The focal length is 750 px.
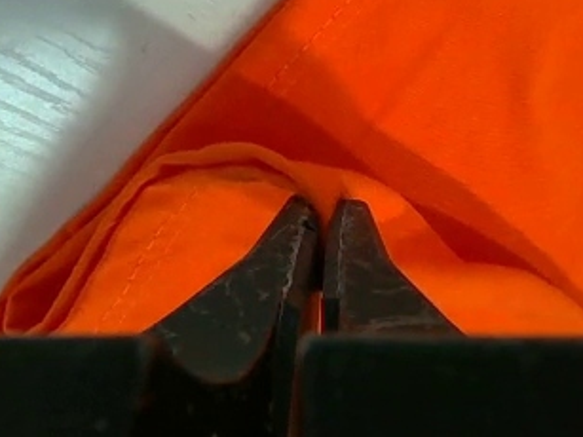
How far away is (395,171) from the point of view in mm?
220

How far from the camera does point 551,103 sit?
0.768 feet

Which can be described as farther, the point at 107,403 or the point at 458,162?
the point at 458,162

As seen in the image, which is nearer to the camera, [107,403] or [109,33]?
[107,403]

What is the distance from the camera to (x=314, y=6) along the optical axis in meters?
0.168

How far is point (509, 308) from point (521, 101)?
76 mm

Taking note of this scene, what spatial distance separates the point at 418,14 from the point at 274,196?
0.194ft

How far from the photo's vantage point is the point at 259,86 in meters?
0.176

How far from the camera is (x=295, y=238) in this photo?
119mm

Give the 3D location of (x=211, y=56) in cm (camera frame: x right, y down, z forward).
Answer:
(-1.8, -3.7, 16.7)

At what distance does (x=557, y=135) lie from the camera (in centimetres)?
24.7

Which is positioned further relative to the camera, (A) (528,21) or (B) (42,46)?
(A) (528,21)

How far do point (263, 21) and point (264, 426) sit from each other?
0.397 feet

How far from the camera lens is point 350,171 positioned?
20.1cm

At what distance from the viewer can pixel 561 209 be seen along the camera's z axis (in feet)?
0.916

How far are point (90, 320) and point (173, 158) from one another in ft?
0.132

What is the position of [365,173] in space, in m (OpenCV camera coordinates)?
(0.021, -0.013, 0.213)

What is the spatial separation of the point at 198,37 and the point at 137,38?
0.044ft

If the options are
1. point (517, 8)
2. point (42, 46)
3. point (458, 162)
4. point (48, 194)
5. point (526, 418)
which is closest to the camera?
point (526, 418)

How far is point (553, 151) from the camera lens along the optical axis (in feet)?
0.827

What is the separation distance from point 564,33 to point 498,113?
31mm

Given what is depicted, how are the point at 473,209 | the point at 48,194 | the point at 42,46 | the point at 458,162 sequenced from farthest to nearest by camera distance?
1. the point at 473,209
2. the point at 458,162
3. the point at 48,194
4. the point at 42,46

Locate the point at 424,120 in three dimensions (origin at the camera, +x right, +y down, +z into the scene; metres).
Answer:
(0.038, -0.028, 0.211)
